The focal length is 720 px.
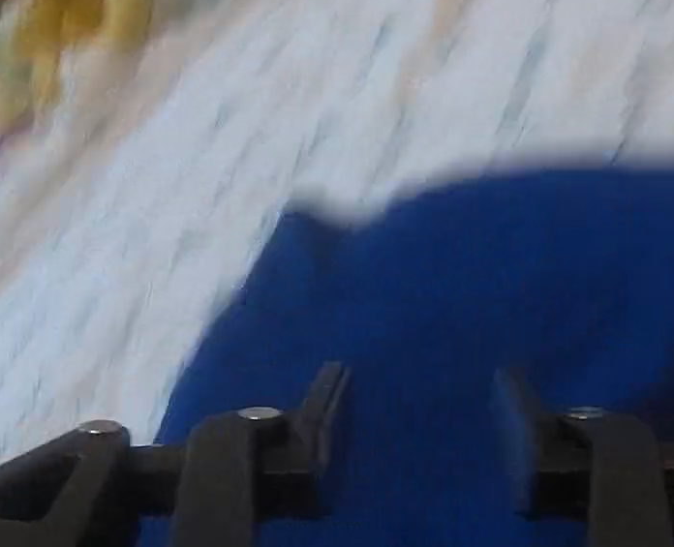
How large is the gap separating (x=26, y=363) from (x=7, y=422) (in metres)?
0.05

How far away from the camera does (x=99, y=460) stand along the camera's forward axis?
86 mm

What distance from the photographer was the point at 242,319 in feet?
0.97

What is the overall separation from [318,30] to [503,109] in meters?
0.24

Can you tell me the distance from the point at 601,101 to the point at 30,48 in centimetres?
80.7

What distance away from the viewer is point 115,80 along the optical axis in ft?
2.35

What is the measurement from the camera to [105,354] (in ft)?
1.32

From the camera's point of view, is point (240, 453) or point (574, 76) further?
point (574, 76)

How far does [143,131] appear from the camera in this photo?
605 mm

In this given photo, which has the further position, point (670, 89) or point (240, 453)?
point (670, 89)

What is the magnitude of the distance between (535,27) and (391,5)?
15.3 centimetres

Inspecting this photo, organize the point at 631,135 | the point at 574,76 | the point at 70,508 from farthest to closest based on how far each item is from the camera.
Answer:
1. the point at 574,76
2. the point at 631,135
3. the point at 70,508

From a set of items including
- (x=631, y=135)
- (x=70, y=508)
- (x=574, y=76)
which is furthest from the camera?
(x=574, y=76)

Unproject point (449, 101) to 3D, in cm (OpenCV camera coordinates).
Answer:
(5.8, -9.0, 37.0)

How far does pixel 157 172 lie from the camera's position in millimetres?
526

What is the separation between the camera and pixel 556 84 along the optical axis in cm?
32.8

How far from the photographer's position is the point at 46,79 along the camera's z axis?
863mm

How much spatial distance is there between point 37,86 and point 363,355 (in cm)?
80.6

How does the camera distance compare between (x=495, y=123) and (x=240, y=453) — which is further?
(x=495, y=123)

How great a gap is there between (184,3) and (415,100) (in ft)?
1.67

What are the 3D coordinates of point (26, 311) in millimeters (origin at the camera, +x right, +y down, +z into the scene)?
(-231, 31, 505)

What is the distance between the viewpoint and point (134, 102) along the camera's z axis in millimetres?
649

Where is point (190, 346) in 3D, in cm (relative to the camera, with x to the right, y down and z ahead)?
(-7.4, 3.7, 35.7)
